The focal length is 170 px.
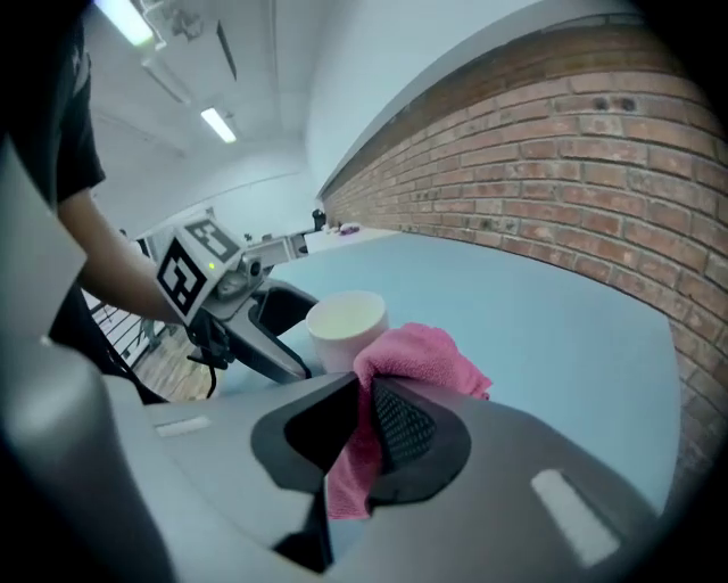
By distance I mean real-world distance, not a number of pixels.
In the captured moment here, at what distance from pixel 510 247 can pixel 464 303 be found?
369 mm

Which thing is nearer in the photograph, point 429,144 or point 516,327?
point 516,327

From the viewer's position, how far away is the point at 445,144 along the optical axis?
21.19 inches

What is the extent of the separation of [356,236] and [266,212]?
12.310ft

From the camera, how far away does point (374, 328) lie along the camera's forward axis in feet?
0.472

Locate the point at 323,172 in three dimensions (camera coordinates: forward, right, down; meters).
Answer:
(2.204, -0.642, -1.703)

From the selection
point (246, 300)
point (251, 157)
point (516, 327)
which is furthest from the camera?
point (251, 157)

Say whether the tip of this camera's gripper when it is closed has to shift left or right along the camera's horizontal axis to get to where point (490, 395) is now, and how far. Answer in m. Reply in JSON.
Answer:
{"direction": "right", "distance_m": 0.136}

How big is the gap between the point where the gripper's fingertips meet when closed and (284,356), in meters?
0.069

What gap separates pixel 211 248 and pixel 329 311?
0.128 meters

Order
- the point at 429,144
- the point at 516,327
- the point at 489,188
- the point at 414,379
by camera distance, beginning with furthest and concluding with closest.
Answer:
the point at 429,144
the point at 489,188
the point at 516,327
the point at 414,379

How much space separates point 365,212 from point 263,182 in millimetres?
3625

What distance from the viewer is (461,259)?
49.4 cm

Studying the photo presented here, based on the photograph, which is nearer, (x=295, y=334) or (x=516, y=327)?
(x=516, y=327)

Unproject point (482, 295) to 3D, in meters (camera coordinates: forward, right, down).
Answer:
(0.308, 0.230, 0.013)

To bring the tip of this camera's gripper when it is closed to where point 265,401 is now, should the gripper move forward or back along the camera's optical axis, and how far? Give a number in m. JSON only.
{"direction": "back", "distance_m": 0.047}

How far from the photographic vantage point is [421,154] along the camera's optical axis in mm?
680

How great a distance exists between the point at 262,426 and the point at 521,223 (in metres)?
0.665

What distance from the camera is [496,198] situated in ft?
1.478

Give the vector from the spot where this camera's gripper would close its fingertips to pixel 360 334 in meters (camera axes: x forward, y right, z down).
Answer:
(0.028, 0.001, -0.017)

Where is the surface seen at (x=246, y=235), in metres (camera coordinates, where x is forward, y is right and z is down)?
(3.673, -3.010, -1.341)

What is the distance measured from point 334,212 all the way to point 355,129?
2085 mm

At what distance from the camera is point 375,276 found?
483mm

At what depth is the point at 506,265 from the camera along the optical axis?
39.6 cm

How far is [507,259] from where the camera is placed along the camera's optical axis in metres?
0.434

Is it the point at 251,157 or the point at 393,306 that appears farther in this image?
the point at 251,157

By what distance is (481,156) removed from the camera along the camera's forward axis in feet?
1.417
